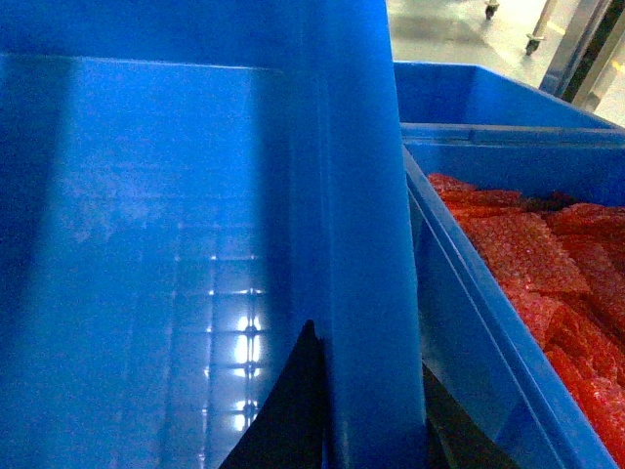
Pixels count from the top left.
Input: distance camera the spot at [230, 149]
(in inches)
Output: ~10.0 inches
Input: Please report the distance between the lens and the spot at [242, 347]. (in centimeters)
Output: ~21.5 centimeters
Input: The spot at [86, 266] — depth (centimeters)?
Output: ~22.3 centimeters
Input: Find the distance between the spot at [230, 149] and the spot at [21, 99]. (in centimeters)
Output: ~13.5 centimeters
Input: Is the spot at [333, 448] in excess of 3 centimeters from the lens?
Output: Yes
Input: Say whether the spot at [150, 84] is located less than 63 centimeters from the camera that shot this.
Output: Yes
